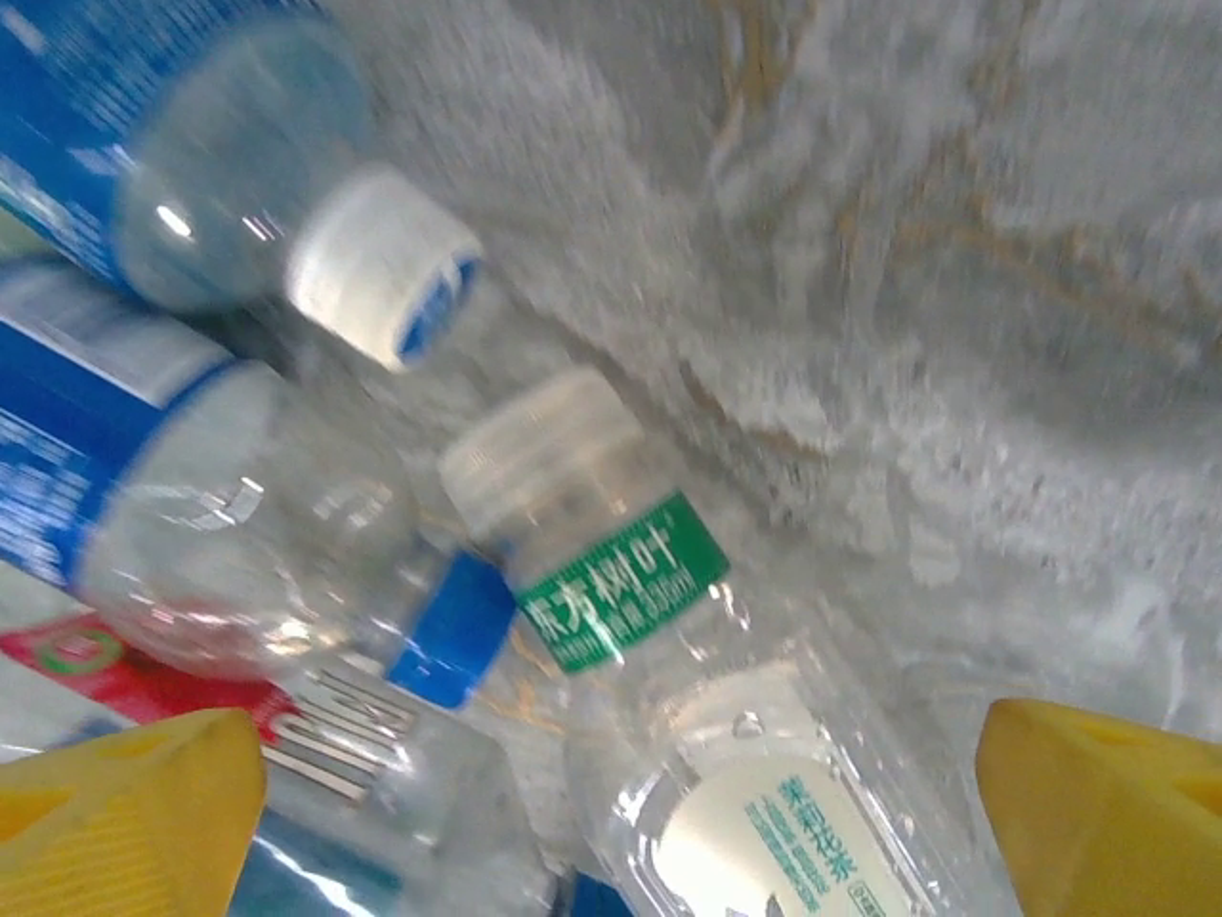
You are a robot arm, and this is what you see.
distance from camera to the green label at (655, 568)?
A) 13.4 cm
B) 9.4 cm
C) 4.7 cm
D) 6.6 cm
A

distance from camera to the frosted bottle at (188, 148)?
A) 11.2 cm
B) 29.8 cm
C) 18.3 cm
A

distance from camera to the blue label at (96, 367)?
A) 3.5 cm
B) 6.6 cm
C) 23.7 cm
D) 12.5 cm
D

